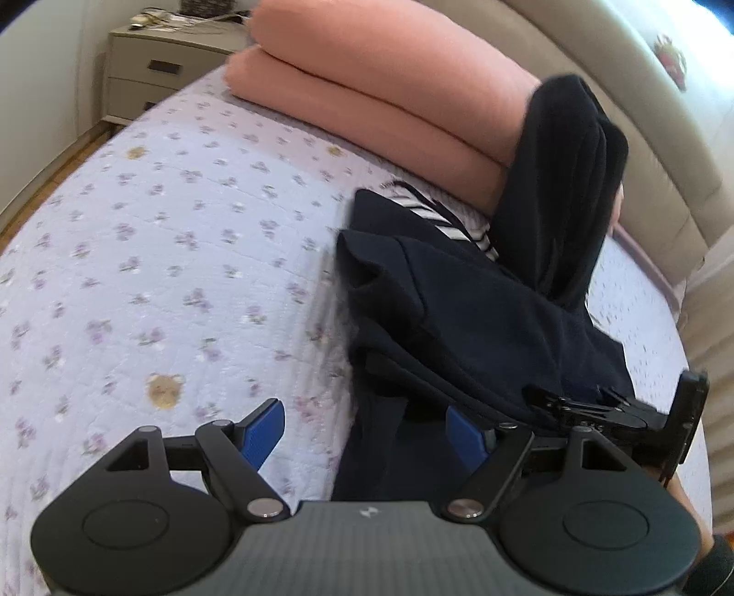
What depth would a depth sensor at the camera report for pixel [230, 318]? Report lengths in cm.
=> about 21.3 centimetres
Is the pink blanket at pixel [369, 88] nearer the camera than the bed at pixel [138, 275], or is it the reverse?
=> the bed
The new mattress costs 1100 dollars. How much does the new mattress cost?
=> 1100 dollars
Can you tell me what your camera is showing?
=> A dark garment lies on a bed with a floral sheet, with folded pink bedding by the padded headboard and a small nightstand in the corner.
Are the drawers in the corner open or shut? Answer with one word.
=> Shut
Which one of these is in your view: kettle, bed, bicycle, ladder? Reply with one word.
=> Bed
Estimate the camera's range to pixel [153, 97]. Report lengths in cm.
=> about 76.7 centimetres
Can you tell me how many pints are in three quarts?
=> Six pints
